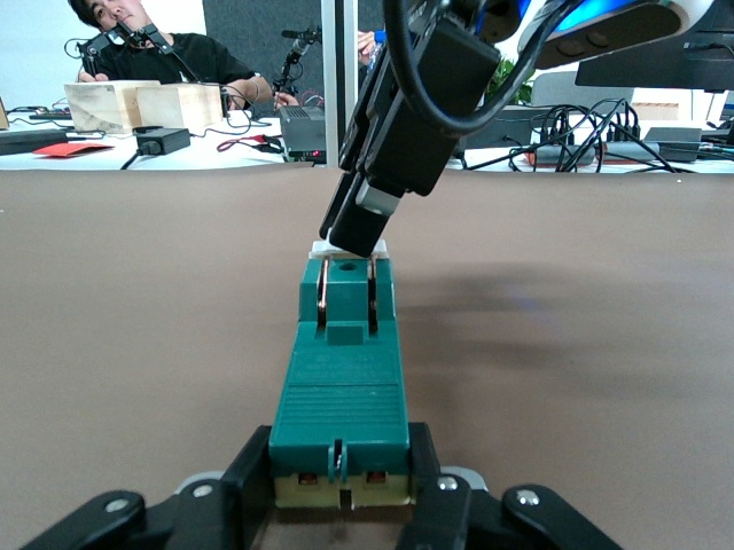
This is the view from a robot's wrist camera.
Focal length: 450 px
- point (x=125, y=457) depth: 16.2 cm
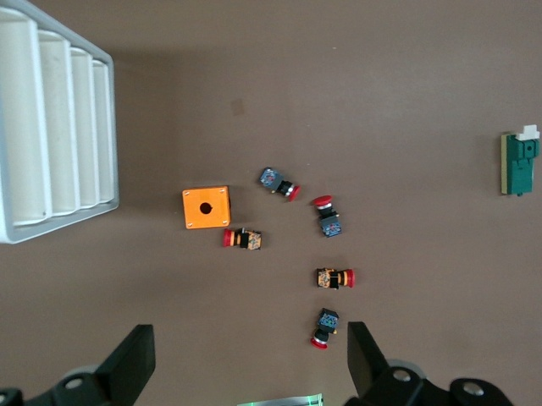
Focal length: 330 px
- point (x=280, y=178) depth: 63.5 cm
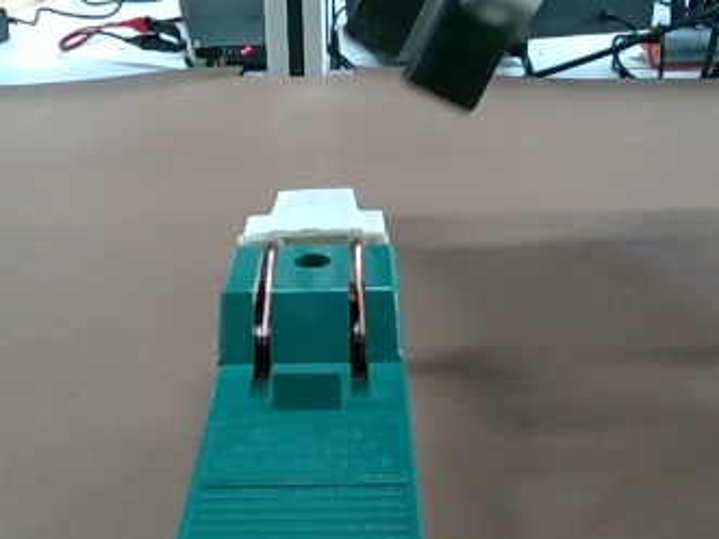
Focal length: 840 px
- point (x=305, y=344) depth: 18.6 cm
